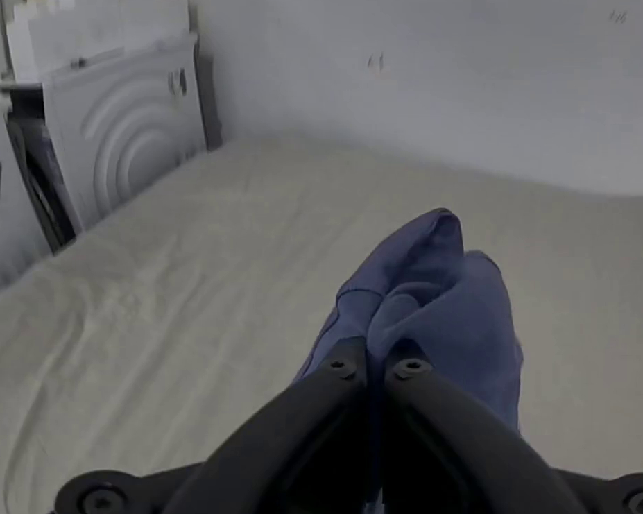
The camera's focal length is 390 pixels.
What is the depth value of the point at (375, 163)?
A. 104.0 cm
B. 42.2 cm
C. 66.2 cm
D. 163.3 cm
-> A.
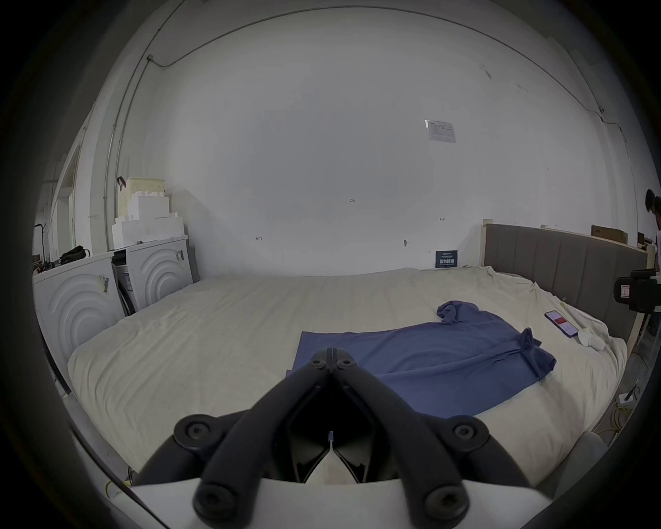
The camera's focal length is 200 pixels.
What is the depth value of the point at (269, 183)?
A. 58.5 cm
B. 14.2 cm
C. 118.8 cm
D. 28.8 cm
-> C.
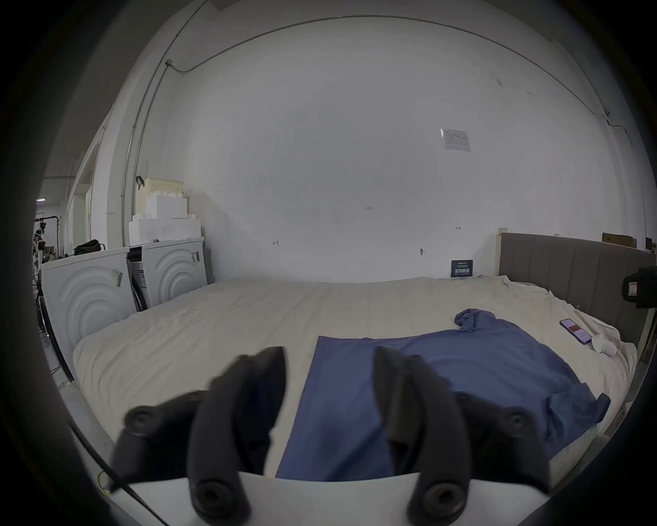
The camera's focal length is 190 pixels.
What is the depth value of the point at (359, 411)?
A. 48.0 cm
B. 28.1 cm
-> B.
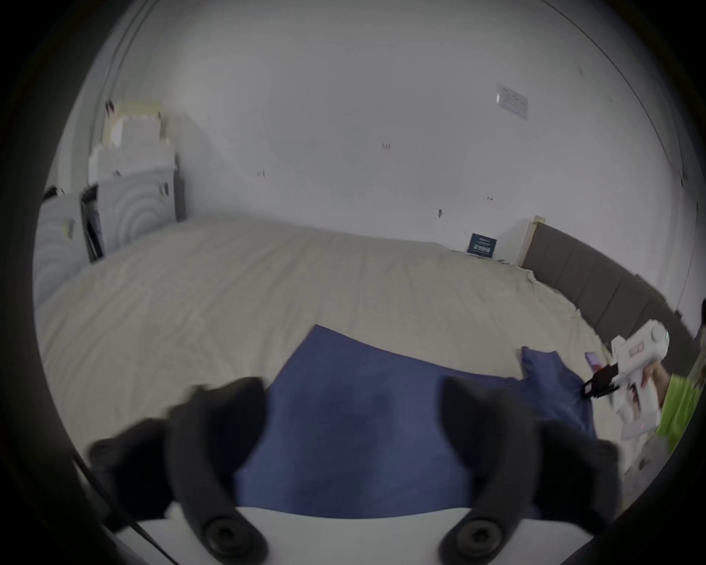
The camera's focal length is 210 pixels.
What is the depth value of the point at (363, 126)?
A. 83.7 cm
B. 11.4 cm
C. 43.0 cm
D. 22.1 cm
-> A.
